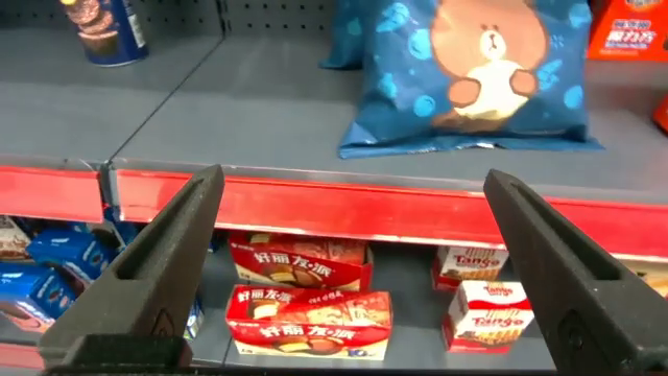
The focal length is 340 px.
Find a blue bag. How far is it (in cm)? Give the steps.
Position in the image: (474, 62)
Edges: (364, 79), (584, 71)
Size in the image = √((584 - 364)² + (79 - 71)²) = 220 px
Real size ≈ 16.3 cm
Distance from the camera = focal length · real size / size in the image = 340 · 16.3 / 220 = 25.2 cm
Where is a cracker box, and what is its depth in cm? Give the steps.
Position in the image: (309, 323)
Edges: (226, 318), (390, 326)
Size in the image = √((390 - 226)² + (326 - 318)²) = 164 px
Real size ≈ 24.0 cm
Distance from the camera = focal length · real size / size in the image = 340 · 24.0 / 164 = 49.8 cm
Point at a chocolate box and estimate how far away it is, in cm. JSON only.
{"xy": [491, 313], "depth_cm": 49.6}
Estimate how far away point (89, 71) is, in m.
0.384
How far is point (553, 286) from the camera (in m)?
0.085
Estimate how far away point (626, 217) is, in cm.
24.5
